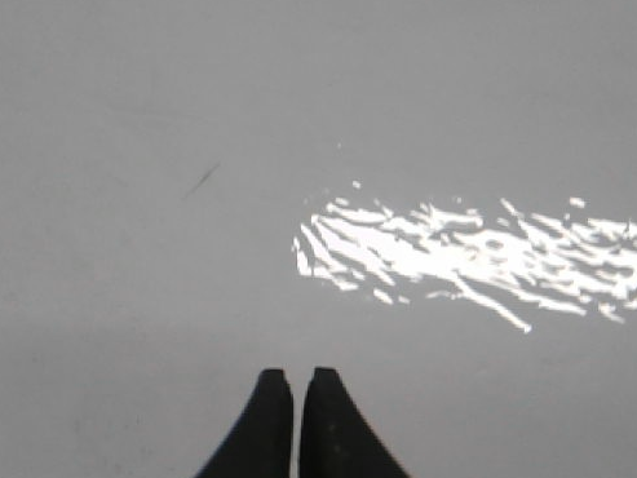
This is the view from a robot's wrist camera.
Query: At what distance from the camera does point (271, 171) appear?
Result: 20.8 centimetres
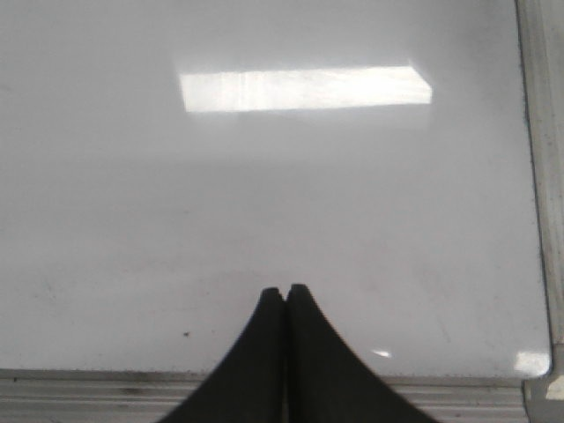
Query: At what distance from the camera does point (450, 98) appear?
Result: 16.8 centimetres
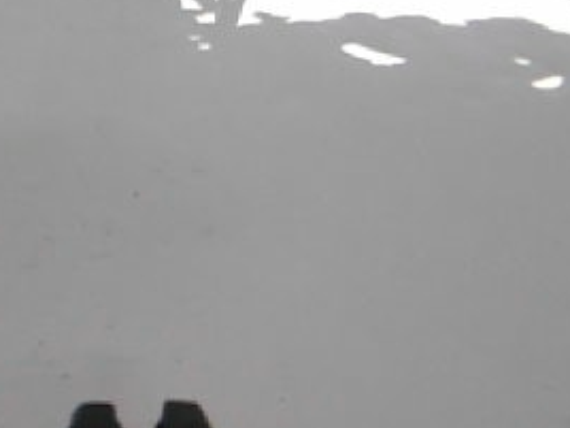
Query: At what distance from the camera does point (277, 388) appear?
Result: 16.8 centimetres
